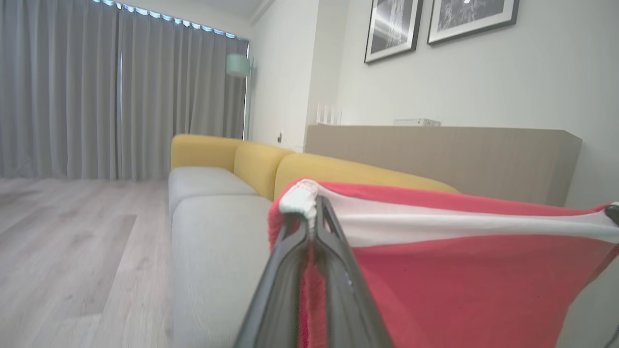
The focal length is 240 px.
Q: Say the depth of the spot at pixel (335, 145). I need it in metres. Round it.
A: around 1.6 metres
Q: Can you tell how far the spot at pixel (143, 298) is from the camera (metres)? Round it.
A: around 1.0 metres
Q: what is distance of the spot at pixel (166, 155) to the camera
I need it in metres. Round it.
A: around 3.1 metres
Q: ok so the spot at pixel (265, 88) and the spot at pixel (284, 100), which one is further away from the camera in this shot
A: the spot at pixel (265, 88)
